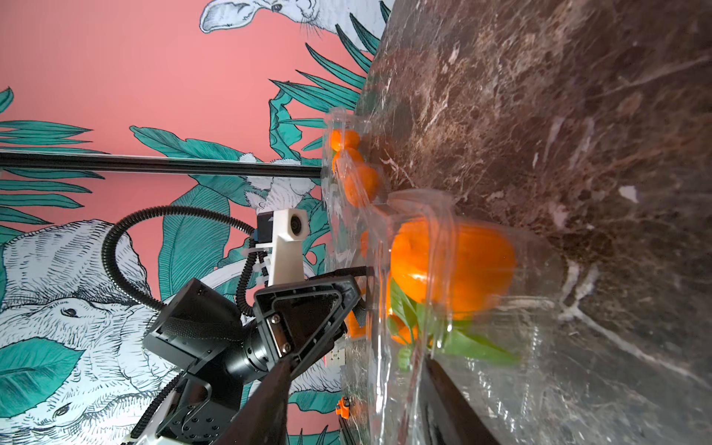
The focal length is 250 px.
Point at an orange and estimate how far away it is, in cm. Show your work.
Position in the image: (349, 141)
Edges: (329, 140), (360, 140)
Span in pixels = 360 - 329 = 31 px
Physical span ≈ 5.9 cm
Distance = focal length × physical span / span in pixels = 250 × 5.9 / 31 = 47.6 cm
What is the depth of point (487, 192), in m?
0.191
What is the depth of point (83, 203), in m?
0.733
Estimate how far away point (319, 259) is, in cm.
86.0
